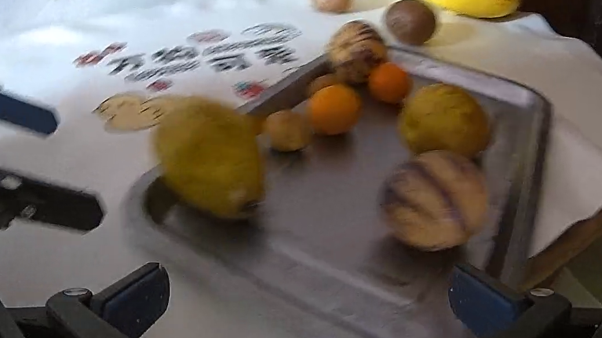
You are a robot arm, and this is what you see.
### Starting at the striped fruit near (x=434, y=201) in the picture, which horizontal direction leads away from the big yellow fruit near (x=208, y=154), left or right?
Right.

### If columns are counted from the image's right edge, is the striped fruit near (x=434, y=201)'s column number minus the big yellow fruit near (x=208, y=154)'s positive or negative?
Negative.

